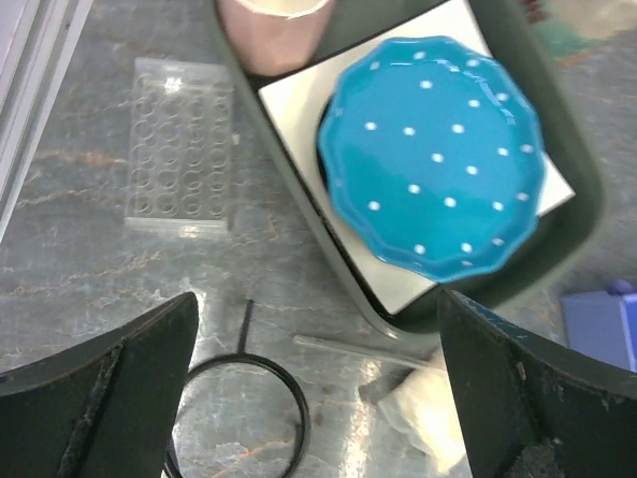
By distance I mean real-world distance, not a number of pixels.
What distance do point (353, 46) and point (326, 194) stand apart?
136 millimetres

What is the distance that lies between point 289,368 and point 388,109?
23.0cm

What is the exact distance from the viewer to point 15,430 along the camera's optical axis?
6.0 centimetres

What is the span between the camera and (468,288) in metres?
0.372

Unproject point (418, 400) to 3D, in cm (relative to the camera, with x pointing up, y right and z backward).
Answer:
(-13.3, 8.2, -34.2)

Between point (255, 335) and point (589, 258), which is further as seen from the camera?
point (589, 258)

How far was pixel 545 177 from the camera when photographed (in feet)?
1.166

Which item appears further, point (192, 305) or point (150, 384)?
point (192, 305)

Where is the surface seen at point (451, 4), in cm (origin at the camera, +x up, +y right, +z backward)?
(20.9, 11.9, -37.5)

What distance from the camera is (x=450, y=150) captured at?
350 mm

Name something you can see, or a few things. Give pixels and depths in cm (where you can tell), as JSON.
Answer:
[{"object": "clear well plate", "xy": [182, 144]}, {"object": "blue dotted plate", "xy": [429, 154], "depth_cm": 34.5}]

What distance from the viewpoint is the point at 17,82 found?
36.2cm

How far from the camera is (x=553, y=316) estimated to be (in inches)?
15.98

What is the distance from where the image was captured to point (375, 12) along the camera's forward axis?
403 mm

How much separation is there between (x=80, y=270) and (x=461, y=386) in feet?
1.043

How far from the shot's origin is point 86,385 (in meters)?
0.078

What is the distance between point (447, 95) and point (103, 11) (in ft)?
0.999

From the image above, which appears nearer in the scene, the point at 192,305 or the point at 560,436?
the point at 560,436
